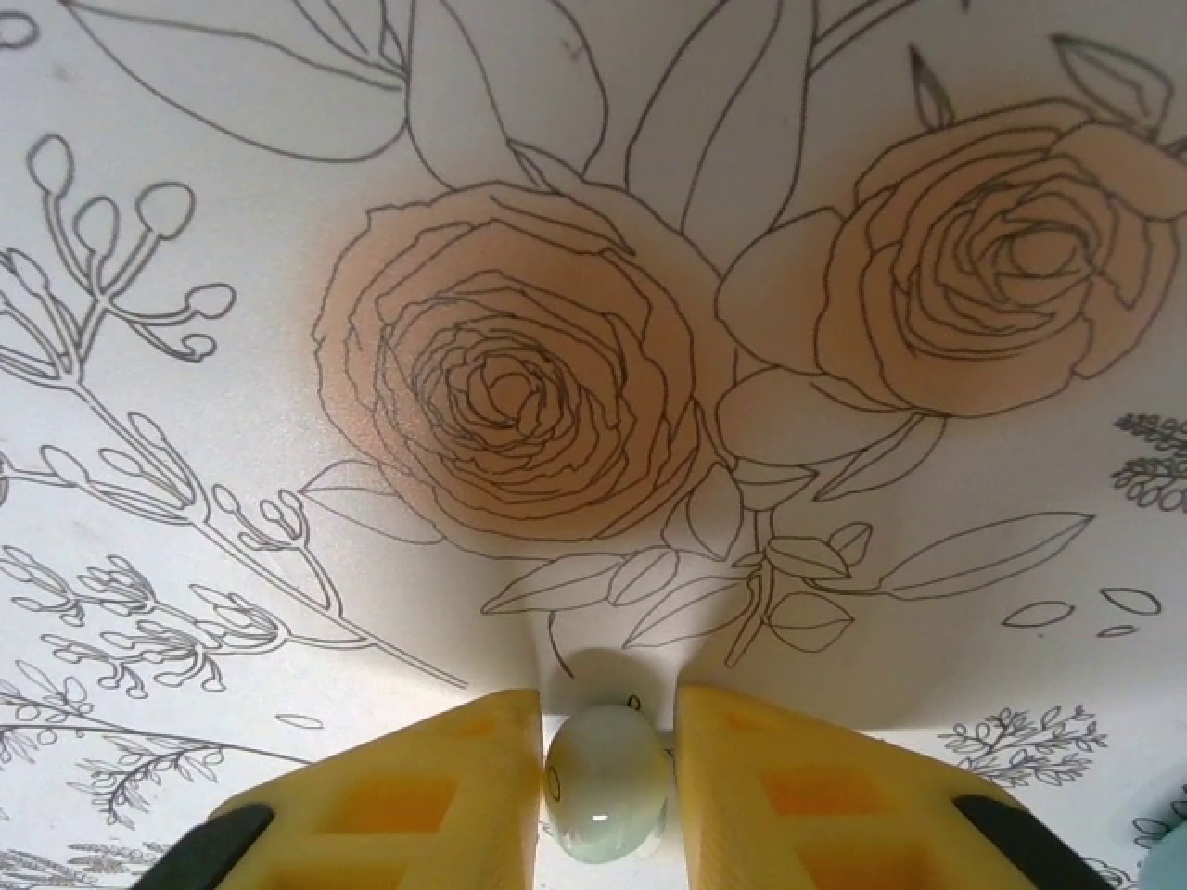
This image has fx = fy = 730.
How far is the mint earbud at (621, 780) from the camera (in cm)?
9.4
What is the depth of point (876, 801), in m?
0.066
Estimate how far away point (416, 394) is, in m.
0.070
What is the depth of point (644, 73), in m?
0.051
